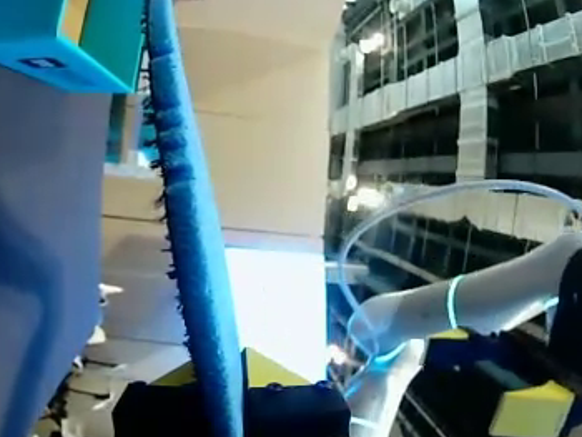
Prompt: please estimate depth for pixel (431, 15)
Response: 441.1 centimetres or so.

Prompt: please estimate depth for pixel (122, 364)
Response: 199.4 centimetres or so.

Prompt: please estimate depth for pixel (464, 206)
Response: 436.5 centimetres or so.

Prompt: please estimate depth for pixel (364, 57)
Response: 586.3 centimetres or so.

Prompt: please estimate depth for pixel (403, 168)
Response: 538.0 centimetres or so.

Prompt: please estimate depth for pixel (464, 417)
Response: 389.3 centimetres or so.

